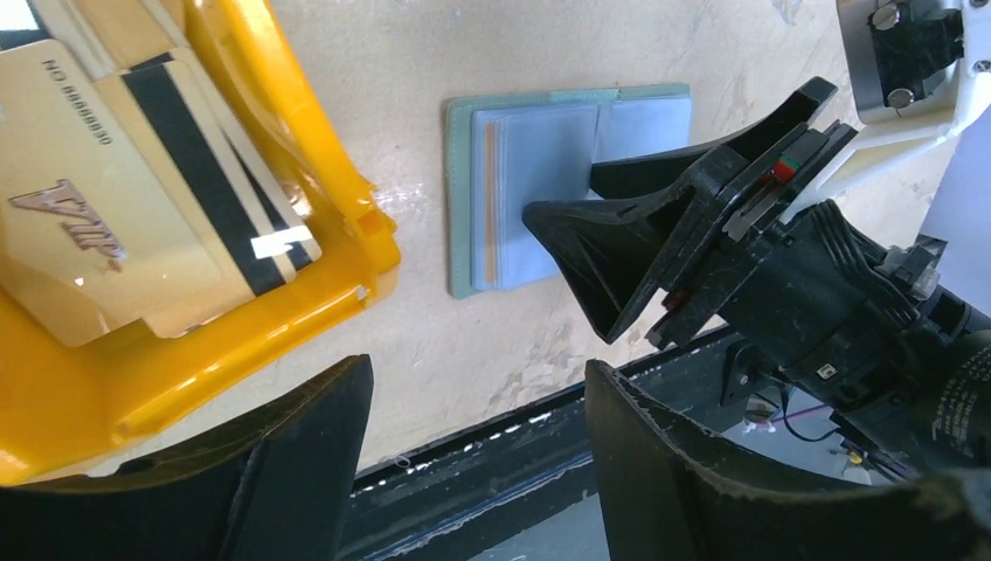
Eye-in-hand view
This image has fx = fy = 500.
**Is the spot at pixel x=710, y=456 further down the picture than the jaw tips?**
yes

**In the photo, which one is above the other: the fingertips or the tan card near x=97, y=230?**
the tan card near x=97, y=230

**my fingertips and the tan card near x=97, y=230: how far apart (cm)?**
approx. 13.2 cm

